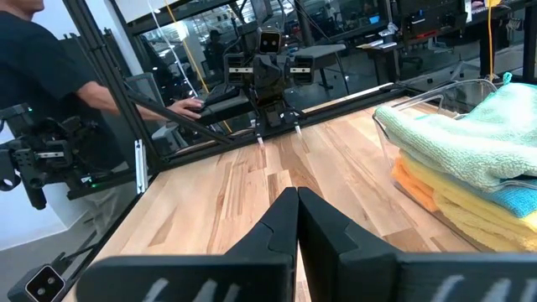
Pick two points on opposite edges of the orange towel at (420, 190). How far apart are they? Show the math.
True size ≈ 8.3 cm
Endpoints: (394, 165), (438, 208)
Size in pixels = √((438 − 394)² + (208 − 165)²) = 62 px
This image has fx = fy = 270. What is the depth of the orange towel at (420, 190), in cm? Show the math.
Distance from the camera = focal length × true size / size in pixels = 270 × 8.3 / 62 = 36.1 cm
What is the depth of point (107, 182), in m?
0.79
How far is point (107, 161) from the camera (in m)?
0.84
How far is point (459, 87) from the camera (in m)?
0.63
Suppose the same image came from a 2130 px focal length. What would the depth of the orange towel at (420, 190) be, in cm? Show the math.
Distance from the camera = focal length × true size / size in pixels = 2130 × 8.3 / 62 = 285.1 cm
